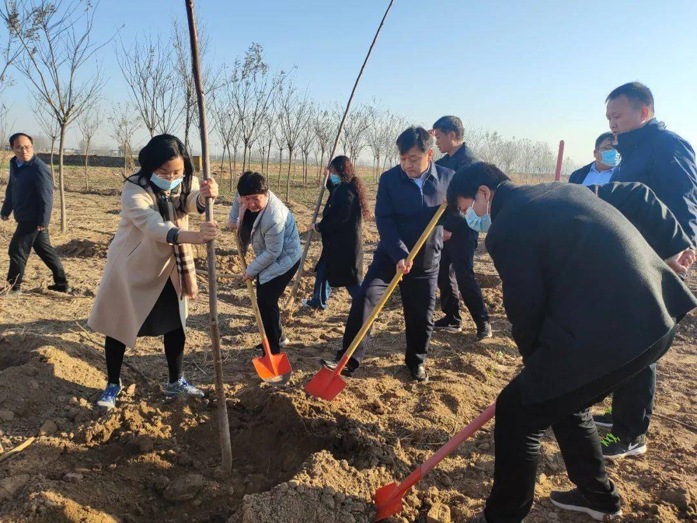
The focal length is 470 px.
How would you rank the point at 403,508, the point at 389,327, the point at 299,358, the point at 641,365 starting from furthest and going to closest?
the point at 389,327 → the point at 299,358 → the point at 403,508 → the point at 641,365

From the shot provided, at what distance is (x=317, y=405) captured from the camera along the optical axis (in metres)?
2.81

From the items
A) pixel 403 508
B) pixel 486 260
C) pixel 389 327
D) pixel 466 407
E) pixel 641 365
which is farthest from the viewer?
pixel 486 260

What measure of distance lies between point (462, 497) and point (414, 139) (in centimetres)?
214

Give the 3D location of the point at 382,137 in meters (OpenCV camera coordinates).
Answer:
(1.99, -7.30, 27.73)

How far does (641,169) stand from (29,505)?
3430 millimetres

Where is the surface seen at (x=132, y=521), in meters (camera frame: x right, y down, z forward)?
(-0.96, 1.16, 2.10)

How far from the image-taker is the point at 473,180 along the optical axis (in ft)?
6.49

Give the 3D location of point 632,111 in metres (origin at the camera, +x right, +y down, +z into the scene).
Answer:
(1.64, -0.87, 2.72)

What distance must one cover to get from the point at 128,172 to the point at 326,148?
9.69 meters

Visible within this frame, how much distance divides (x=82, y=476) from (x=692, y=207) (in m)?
3.39

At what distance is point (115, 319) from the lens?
8.85 feet

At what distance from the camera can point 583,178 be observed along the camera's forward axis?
150 inches

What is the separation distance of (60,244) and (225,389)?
19.0 feet

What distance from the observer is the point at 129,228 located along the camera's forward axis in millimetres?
2660

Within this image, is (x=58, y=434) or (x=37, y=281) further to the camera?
(x=37, y=281)

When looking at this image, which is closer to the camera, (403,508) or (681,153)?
(403,508)

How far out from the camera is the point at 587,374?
1.63 m

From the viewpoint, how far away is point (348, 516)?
2006mm

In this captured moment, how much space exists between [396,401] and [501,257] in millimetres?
1801

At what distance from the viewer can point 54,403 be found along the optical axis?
285cm

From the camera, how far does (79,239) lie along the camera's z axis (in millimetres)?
7145
